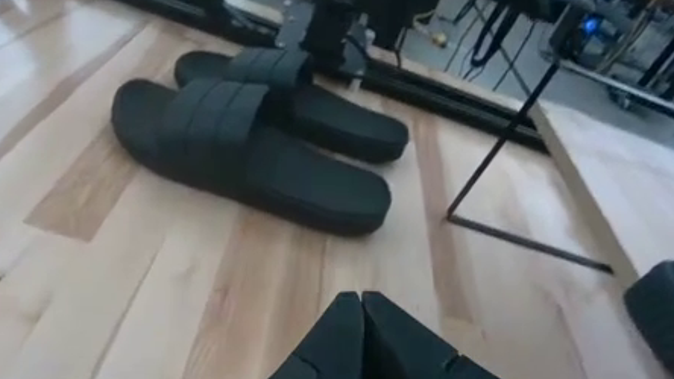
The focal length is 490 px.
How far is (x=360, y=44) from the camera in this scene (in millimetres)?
686

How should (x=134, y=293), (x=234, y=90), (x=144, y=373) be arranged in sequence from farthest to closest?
(x=234, y=90), (x=134, y=293), (x=144, y=373)

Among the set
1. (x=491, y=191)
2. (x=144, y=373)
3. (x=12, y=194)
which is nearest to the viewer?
(x=144, y=373)

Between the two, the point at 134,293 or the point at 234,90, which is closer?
the point at 134,293

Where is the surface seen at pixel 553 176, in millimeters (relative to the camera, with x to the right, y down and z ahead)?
(294, -16, 690)

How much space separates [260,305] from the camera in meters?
0.337

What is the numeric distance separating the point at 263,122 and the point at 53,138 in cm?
17.8

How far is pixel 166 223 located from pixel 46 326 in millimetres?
117

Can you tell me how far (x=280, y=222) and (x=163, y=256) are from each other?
0.107 m

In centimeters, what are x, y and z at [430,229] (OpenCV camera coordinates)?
(9.0, 4.0, 48.4)

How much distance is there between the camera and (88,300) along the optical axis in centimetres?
29.1

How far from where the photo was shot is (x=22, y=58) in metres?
0.467

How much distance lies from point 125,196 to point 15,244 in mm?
87

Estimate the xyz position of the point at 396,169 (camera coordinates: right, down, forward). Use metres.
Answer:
(0.066, -0.022, 0.555)

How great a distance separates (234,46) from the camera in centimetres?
65.6

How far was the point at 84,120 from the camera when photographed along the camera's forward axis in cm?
42.7

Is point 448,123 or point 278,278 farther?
point 448,123

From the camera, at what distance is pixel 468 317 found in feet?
1.326

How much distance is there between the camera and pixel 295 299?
1.156 feet

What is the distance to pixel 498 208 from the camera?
563 mm

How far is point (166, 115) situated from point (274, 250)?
0.141m

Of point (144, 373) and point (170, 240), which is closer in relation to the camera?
point (144, 373)

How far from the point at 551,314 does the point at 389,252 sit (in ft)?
0.522
